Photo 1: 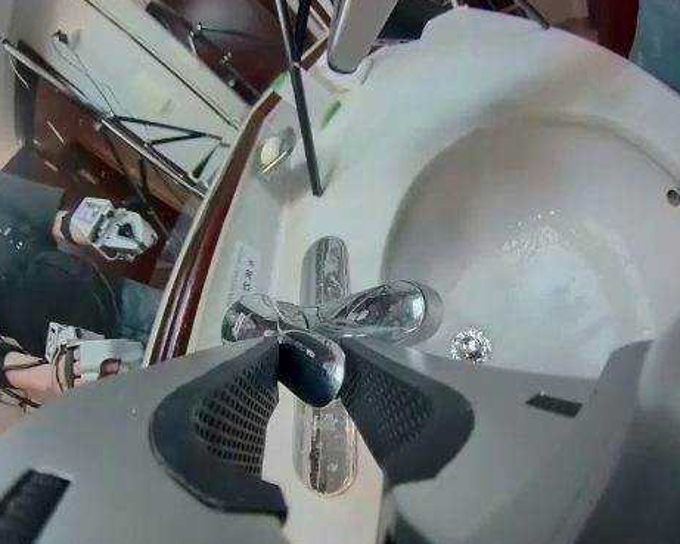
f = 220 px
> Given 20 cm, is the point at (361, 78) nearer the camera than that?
No
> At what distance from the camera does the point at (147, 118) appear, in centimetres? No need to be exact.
50 cm.
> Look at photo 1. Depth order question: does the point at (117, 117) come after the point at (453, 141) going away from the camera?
Yes
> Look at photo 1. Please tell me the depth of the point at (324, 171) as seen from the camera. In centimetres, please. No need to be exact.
Around 36 cm.
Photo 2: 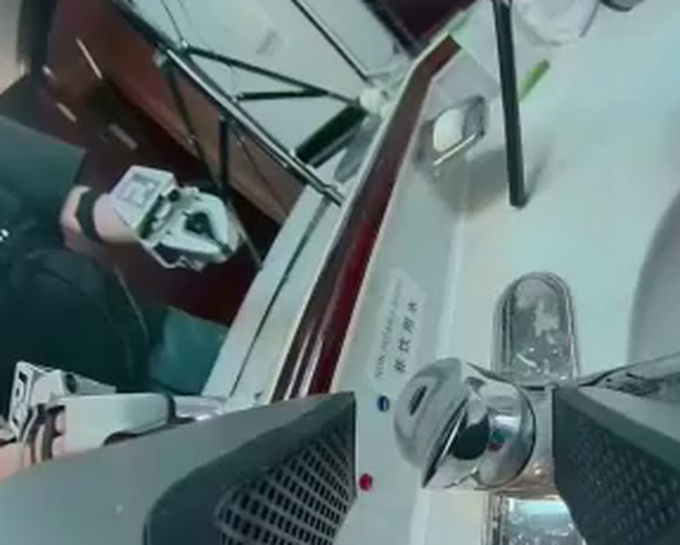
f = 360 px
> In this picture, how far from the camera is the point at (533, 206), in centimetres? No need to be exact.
The point at (533, 206) sits about 30 cm away.
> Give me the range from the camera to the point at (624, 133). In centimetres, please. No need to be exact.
That's 25 cm.
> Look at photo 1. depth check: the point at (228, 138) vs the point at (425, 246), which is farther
The point at (228, 138) is the farther one.
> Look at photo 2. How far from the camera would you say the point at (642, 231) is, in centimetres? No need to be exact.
20 cm.
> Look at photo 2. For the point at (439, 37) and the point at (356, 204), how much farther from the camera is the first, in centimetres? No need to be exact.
13 cm more distance.
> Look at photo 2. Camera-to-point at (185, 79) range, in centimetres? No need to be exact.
I'd estimate 54 cm.
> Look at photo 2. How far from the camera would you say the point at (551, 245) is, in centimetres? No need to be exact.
The point at (551, 245) sits about 27 cm away.
